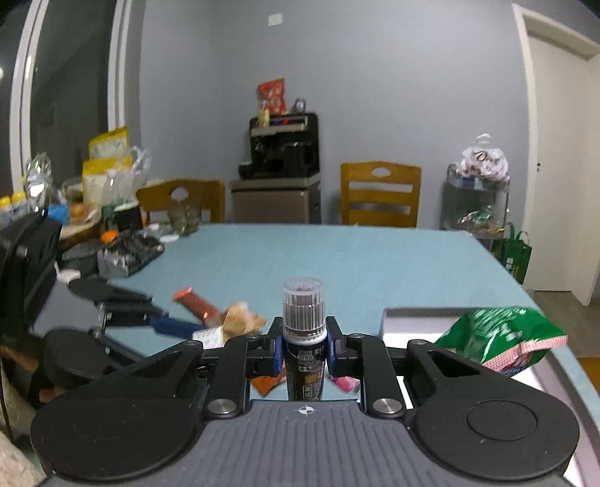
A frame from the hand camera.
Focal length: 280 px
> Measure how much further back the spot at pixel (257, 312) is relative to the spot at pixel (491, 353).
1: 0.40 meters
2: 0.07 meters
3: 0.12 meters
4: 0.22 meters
4
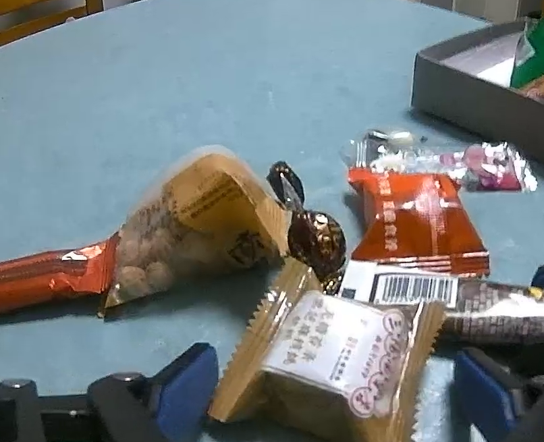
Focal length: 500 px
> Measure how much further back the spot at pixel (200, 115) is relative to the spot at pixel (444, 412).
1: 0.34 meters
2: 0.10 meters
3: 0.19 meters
3
